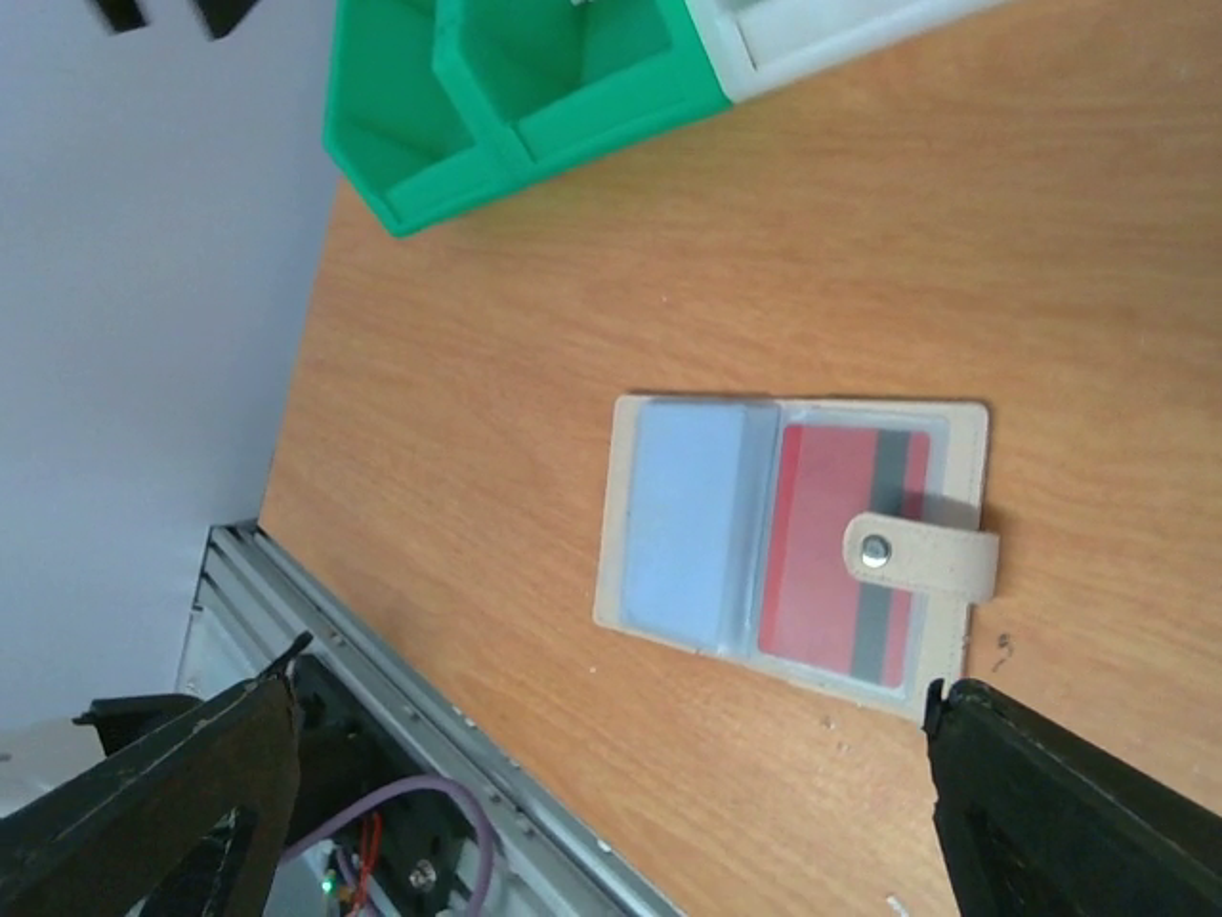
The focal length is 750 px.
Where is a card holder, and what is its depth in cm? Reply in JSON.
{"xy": [795, 539], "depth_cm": 27.3}
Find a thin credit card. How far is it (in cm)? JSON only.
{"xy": [833, 621], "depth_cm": 26.1}
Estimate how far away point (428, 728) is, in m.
0.425
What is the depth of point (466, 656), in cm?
40.7
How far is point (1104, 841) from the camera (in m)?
0.061
